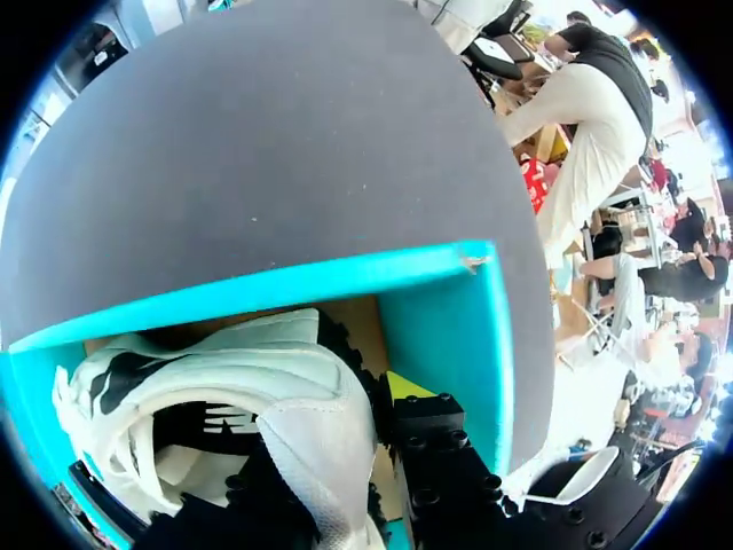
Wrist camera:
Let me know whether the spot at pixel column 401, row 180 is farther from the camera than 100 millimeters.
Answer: Yes
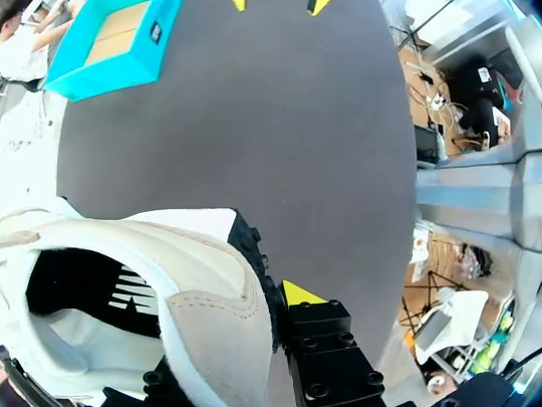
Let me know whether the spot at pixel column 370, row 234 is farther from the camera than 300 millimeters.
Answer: Yes
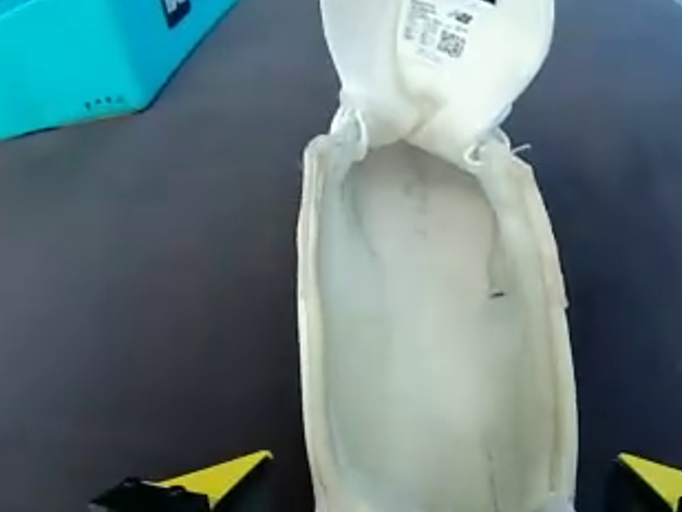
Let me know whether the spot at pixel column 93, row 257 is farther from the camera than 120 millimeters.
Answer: Yes
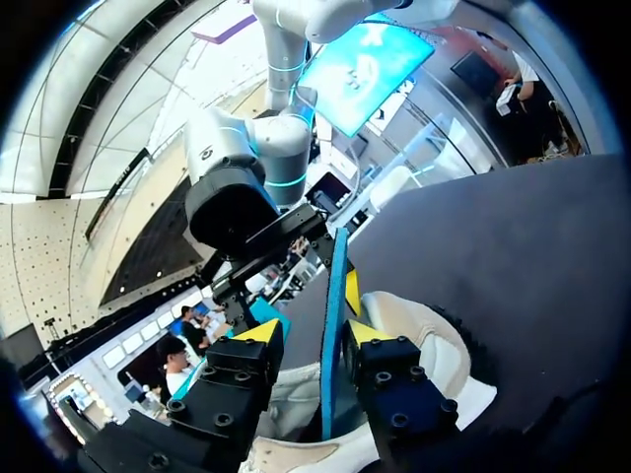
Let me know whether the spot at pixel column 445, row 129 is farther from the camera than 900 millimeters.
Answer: Yes
